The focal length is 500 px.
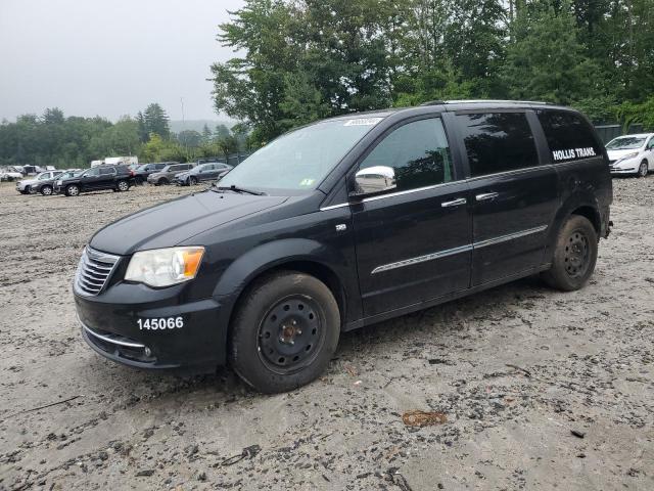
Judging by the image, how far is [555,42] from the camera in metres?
27.3

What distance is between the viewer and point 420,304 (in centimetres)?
380

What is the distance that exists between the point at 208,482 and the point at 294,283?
4.00 feet

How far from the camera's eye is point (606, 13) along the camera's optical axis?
37188 mm

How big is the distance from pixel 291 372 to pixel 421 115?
2222 millimetres

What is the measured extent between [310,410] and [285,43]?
3974cm

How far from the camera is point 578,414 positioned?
280 cm

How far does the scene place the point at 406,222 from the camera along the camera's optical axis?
362 cm

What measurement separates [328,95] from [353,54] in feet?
11.0

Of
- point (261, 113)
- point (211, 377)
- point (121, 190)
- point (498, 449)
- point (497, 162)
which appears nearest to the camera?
point (498, 449)

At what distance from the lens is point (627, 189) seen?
553 inches

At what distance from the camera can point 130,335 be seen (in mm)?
2932

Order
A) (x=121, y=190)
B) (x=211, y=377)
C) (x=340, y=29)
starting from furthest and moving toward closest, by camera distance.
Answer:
(x=340, y=29)
(x=121, y=190)
(x=211, y=377)

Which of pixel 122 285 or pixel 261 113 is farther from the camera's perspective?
pixel 261 113

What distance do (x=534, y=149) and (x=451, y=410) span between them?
2.75m

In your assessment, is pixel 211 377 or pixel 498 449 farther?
pixel 211 377

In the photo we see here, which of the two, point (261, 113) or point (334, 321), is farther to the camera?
point (261, 113)

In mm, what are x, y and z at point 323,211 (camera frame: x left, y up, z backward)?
(24, 228, -3301)

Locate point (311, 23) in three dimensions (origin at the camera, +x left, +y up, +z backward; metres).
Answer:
(1.15, 16.17, -36.06)

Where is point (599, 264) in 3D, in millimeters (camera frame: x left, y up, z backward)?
(-3303, -229, -6012)

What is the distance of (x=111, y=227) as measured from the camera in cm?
357

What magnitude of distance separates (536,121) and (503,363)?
2456 millimetres

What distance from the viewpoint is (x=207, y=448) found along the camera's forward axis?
270cm
